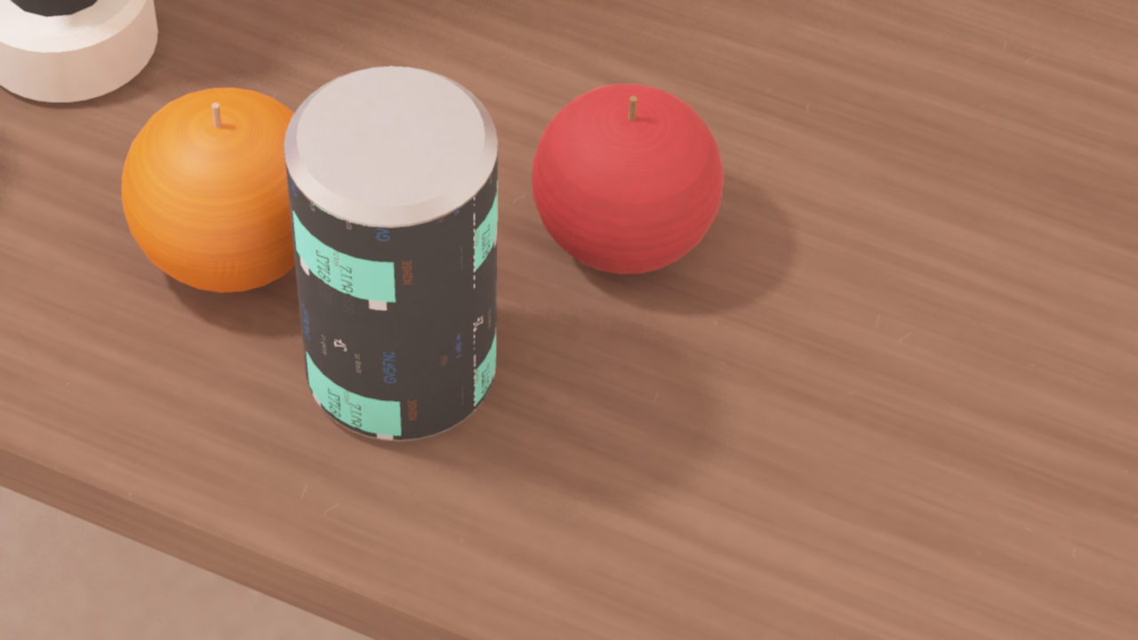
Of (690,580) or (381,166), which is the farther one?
(690,580)

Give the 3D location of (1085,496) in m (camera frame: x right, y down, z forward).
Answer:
(0.175, 0.060, 0.811)

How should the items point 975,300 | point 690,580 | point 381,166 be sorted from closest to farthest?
point 381,166
point 690,580
point 975,300

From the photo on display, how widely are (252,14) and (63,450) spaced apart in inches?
8.40

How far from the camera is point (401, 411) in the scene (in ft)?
2.62

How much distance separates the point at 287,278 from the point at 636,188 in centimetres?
13.4

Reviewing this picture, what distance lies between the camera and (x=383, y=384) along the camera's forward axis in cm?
78.6

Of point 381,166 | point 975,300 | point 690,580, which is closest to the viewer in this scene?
point 381,166

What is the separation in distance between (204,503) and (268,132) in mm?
128

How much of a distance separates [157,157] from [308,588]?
0.15 metres

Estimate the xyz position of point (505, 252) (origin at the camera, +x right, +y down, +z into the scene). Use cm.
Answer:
(-2.3, -2.5, 86.9)

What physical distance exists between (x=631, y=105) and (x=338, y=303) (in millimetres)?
131

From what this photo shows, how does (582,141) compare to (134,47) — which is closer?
(582,141)

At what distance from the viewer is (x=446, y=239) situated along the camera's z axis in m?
0.73

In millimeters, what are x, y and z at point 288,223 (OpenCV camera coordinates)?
(-96, -33, 816)

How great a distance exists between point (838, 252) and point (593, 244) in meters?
0.10

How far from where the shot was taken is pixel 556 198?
2.719 ft

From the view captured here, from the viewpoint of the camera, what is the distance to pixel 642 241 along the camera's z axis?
82.6cm

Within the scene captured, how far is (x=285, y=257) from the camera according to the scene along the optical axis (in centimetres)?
82.5

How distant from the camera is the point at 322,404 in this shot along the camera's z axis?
81.6 cm

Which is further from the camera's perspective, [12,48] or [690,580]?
[12,48]

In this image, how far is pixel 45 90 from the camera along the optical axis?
89.6 cm

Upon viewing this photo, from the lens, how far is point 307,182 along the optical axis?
28.65 inches
